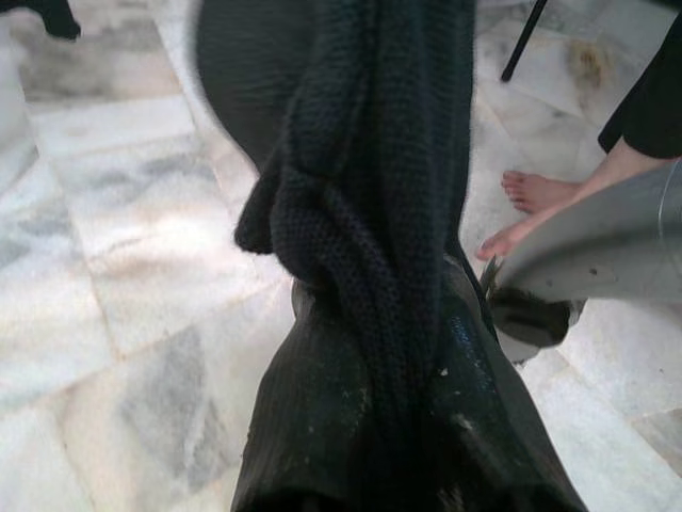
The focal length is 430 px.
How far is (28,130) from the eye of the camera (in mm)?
829

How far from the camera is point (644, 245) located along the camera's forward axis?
28.3 cm

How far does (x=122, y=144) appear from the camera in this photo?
2.727 ft

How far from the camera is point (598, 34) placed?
104.2 cm

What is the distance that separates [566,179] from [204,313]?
2.559ft

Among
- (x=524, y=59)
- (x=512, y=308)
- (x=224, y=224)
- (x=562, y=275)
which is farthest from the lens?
(x=524, y=59)

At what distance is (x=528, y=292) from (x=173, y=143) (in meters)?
0.72

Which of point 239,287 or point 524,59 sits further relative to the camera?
point 524,59

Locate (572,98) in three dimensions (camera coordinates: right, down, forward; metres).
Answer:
(0.539, -0.374, 0.965)

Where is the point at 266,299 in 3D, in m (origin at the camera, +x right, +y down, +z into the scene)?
(-0.125, 0.067, 0.748)

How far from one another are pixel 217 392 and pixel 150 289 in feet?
0.70

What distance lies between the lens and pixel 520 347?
45.3 centimetres

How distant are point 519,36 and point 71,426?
122.0 centimetres

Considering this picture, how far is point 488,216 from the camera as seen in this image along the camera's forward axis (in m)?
0.86

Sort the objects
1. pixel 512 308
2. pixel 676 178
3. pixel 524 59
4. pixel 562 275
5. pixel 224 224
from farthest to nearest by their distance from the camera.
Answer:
pixel 524 59 > pixel 224 224 > pixel 512 308 > pixel 562 275 > pixel 676 178

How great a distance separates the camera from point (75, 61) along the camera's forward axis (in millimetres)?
888

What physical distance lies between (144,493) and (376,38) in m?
0.74

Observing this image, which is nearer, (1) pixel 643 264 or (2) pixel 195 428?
(1) pixel 643 264

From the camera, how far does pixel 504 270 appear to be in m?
0.42

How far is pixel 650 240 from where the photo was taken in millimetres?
278

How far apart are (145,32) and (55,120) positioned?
0.27 m

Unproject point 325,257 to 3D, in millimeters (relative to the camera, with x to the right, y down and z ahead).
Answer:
(-2, 0, 62)
